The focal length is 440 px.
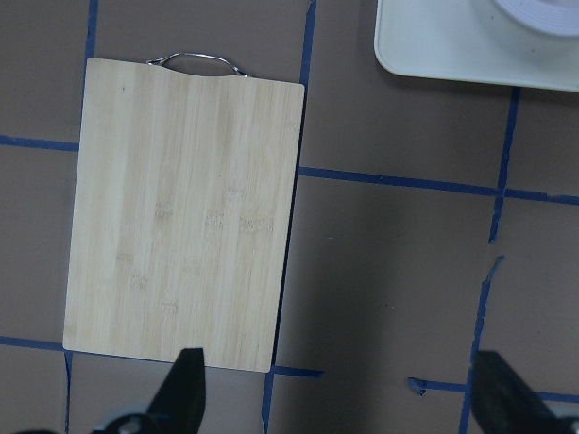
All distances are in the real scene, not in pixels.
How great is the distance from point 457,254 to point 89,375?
462 millimetres

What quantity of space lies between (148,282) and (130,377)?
12.2cm

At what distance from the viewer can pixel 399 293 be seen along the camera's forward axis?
515 millimetres

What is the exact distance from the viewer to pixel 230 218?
50.6 centimetres

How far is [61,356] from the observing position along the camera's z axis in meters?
0.527

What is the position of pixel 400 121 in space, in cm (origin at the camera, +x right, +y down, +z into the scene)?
(12.6, -10.9, 49.9)

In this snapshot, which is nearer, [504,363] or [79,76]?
[504,363]

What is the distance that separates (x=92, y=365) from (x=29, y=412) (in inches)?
3.95

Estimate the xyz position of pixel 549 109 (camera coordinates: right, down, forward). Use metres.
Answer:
(0.296, -0.122, 0.495)

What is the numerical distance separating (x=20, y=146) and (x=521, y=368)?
0.645m

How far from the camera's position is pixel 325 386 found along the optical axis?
0.528m

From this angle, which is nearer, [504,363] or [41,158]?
[504,363]

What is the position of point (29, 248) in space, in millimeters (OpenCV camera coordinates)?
(-306, 37, 517)

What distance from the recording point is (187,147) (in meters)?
0.500

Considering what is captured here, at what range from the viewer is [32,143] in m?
0.507

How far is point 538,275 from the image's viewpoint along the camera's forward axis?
0.510 metres

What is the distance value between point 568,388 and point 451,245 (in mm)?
228

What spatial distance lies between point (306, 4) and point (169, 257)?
327mm

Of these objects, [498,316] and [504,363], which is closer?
[504,363]

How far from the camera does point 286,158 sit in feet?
1.636

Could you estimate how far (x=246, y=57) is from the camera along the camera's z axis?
49.6 centimetres
